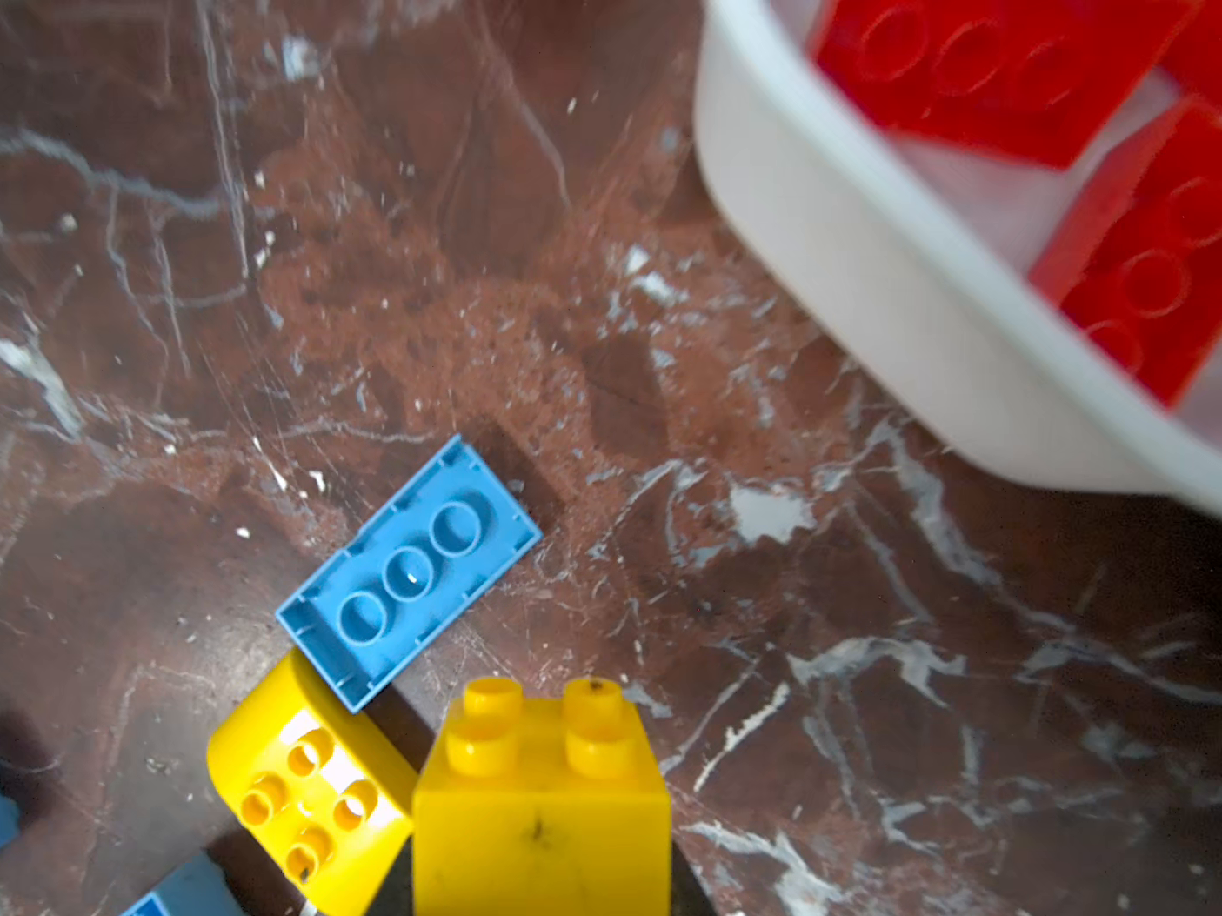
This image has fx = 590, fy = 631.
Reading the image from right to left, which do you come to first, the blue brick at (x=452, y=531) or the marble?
The blue brick
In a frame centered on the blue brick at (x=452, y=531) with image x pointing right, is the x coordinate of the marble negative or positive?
Negative
